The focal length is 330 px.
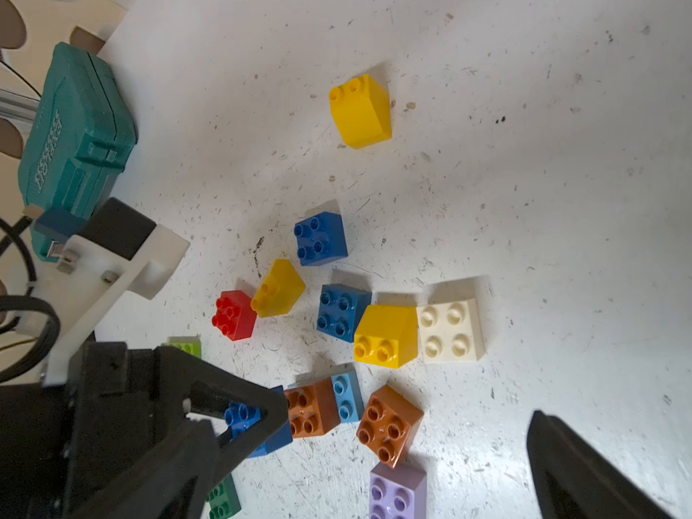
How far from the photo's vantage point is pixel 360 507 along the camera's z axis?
0.238 metres

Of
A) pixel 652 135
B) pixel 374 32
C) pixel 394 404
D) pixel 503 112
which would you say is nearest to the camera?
pixel 652 135

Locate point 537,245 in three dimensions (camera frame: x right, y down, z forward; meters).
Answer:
(0.108, -0.007, 0.177)

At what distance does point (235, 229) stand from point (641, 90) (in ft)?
1.029

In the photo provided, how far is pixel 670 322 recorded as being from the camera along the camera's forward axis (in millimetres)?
144

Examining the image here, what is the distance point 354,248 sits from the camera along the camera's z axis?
24.7cm

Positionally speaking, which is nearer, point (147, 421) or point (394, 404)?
point (147, 421)

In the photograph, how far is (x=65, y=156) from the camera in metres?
0.444

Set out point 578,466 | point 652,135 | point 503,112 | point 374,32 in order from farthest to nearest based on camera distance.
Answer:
1. point 374,32
2. point 503,112
3. point 652,135
4. point 578,466

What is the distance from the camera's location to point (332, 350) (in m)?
0.257

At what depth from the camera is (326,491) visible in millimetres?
255

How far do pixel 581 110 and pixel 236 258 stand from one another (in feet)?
0.954

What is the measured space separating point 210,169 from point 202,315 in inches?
5.71

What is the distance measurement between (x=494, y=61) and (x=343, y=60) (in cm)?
11.9

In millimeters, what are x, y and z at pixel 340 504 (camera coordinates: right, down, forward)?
(-4, 171, 248)

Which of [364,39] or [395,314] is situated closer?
[395,314]

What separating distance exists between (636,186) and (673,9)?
81 mm

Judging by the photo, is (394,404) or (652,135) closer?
(652,135)

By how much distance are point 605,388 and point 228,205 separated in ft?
1.069

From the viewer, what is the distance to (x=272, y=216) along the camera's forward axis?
11.78 inches

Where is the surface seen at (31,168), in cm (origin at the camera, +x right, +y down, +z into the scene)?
(-47.3, -12.8, 52.0)

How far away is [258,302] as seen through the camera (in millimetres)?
259

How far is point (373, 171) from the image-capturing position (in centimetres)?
24.0
